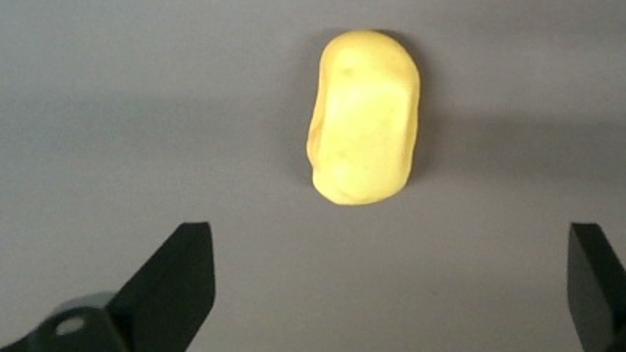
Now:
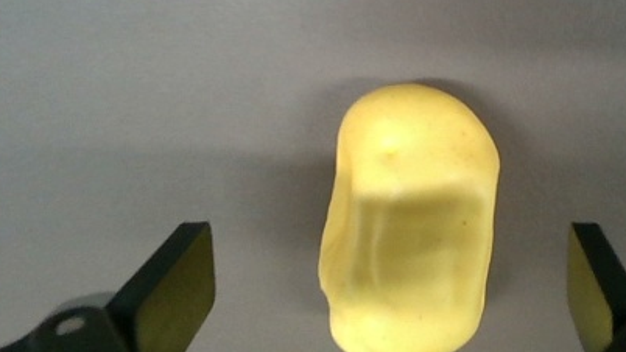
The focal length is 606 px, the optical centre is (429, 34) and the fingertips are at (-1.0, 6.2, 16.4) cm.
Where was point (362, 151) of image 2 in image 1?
[332, 68]
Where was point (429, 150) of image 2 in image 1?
[372, 67]
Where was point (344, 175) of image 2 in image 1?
[323, 83]
